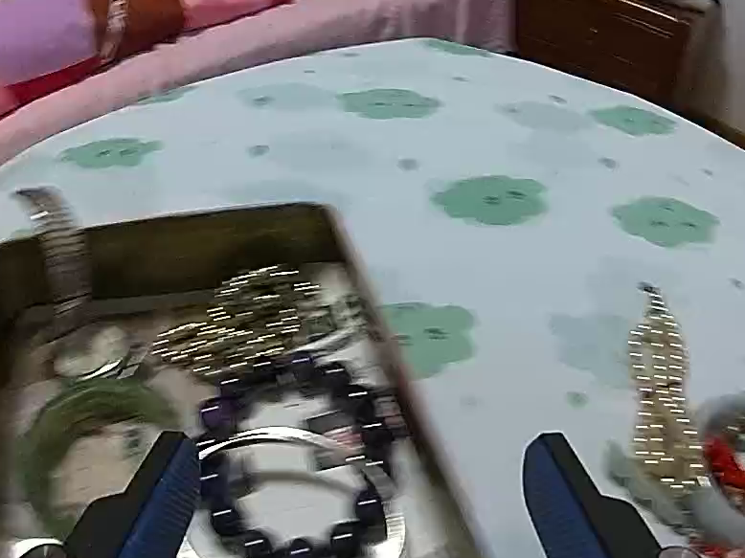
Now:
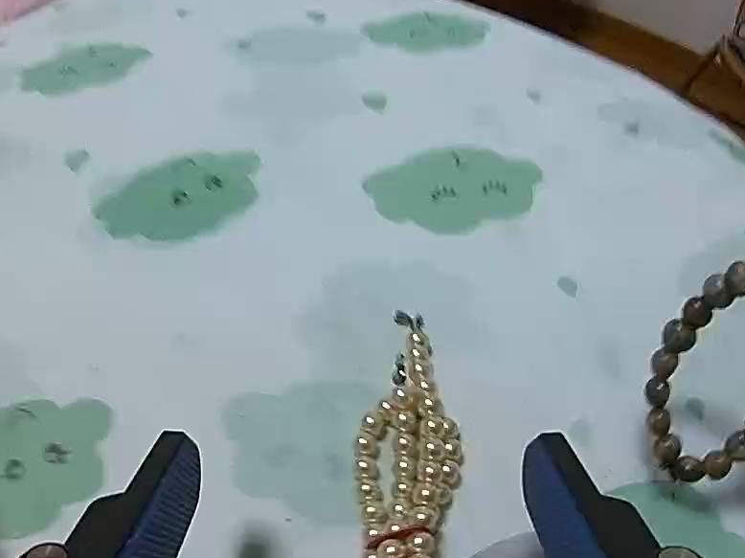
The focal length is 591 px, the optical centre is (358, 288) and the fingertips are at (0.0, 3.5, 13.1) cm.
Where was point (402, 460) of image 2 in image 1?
[657, 354]
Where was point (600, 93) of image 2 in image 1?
out of view
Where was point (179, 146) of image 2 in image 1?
[483, 169]
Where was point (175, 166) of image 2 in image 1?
[484, 181]
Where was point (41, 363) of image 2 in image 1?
[417, 281]
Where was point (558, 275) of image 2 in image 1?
[732, 278]
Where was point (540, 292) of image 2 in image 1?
[723, 286]
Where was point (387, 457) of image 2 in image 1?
[645, 352]
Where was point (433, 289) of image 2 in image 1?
[659, 274]
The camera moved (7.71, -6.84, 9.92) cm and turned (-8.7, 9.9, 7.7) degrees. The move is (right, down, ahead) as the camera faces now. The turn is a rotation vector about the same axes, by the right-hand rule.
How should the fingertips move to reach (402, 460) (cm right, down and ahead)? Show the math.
Match in image 1: (657, 354)
Lens distortion: large, but it has little effect on this depth
With the camera's turn undone = (657, 354) rotated by (8.7, -9.9, -7.7) degrees = (538, 231)
Shift in y = 231 - 460 = -229 px
Pixels from centre = 231 - 288 = -57 px
Depth = (focal length * move down - pixels from centre * move ahead) / shift = (591 * (-6.84) - (-57) * 9.92) / (-229) = (-4042.44 - (-565.44)) / (-229) = -3477 / (-229) = 15.2 cm
Right of the camera = (x - centre x) * depth / focal length = (402 - 358) * 15.2 / 591 = 1.1 cm
Down from the camera = (y - centre y) * depth / focal length = (460 - 288) * 15.2 / 591 = 4.4 cm
From the fingertips = (right, down, depth) - fingertips = (1.1, 4.4, 15.2) - (0.0, 3.5, 13.1) = (1.1, 0.9, 2.1) cm
Between the fingers? no
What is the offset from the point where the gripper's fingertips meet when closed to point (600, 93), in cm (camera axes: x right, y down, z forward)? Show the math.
Match in image 1: out of view, so can't triangulate
Estimated depth ~ 26.8 cm
Right of the camera ~ 12.2 cm
Down from the camera ~ -9.9 cm
From the fingertips = (right, down, depth) - fingertips = (12.2, -9.9, 26.8) - (0.0, 3.5, 13.1) = (12.2, -13.4, 13.7) cm
Between the fingers? no
